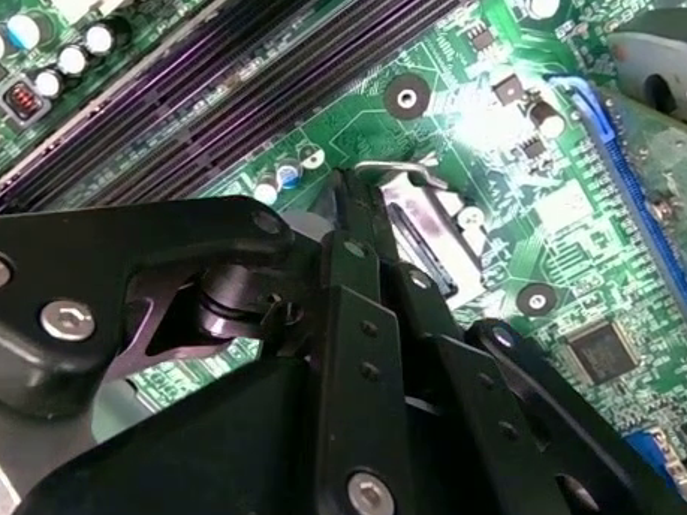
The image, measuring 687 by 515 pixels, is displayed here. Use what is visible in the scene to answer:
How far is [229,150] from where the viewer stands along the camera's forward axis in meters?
0.156

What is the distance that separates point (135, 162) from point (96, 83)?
23 mm

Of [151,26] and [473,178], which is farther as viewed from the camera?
[473,178]

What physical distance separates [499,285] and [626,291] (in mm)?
39

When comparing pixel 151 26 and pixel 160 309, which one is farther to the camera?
pixel 151 26

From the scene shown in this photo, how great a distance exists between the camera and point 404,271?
127mm

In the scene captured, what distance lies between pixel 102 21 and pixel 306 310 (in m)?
0.086

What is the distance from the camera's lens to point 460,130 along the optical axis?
16.0 cm

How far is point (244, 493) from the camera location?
6.5cm

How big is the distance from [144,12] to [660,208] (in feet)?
0.435

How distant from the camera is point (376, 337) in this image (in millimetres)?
93

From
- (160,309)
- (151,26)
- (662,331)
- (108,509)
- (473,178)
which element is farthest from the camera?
(662,331)

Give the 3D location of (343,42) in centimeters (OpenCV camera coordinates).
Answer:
(0.0, -5.3, 14.5)

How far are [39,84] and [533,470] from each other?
13.4 cm

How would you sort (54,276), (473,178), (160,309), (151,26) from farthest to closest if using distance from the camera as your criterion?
(473,178), (151,26), (160,309), (54,276)

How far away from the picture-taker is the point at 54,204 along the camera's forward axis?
0.537 ft

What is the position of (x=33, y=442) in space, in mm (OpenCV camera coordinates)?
(-37, 22, 68)

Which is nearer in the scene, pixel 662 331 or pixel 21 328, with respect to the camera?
pixel 21 328

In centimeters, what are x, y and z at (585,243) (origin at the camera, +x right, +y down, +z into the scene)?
(7.0, -0.4, 17.6)

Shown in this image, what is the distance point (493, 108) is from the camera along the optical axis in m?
0.157

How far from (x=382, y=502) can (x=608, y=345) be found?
14.9 centimetres

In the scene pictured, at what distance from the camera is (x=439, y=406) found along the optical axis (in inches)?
3.70

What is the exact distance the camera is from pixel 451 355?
0.099 m
